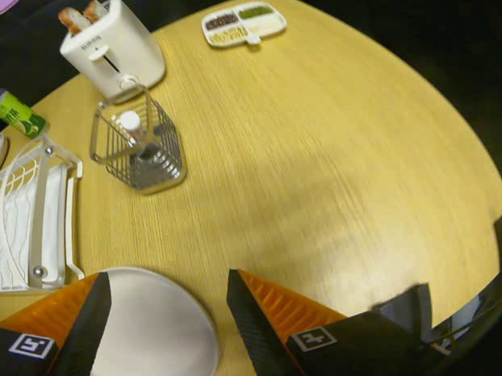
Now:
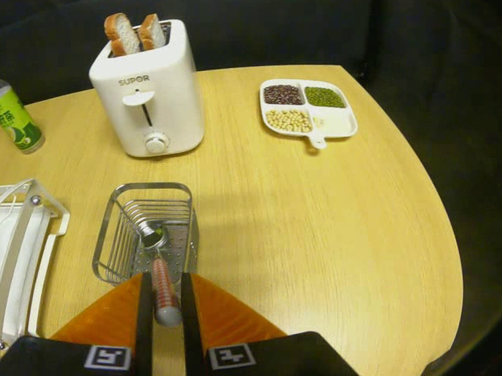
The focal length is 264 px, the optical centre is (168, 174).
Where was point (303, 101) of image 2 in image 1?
[238, 19]
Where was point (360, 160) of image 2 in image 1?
[298, 43]
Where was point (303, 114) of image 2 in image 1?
[239, 27]
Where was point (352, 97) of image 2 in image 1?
[279, 5]
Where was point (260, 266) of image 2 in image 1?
[236, 136]
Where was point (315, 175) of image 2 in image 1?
[261, 63]
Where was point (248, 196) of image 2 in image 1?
[211, 94]
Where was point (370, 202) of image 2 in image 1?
[316, 67]
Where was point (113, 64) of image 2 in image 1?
[74, 39]
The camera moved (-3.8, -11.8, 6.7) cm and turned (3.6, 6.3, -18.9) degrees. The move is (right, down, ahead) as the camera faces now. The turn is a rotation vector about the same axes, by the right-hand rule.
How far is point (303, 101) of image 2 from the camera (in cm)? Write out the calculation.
Same point in image 1: (238, 19)
Lens distortion: too large to triangulate
Depth ≈ 37.6 cm
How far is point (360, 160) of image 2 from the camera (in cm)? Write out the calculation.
Same point in image 1: (298, 43)
Lens distortion: too large to triangulate
Depth ≈ 29.5 cm
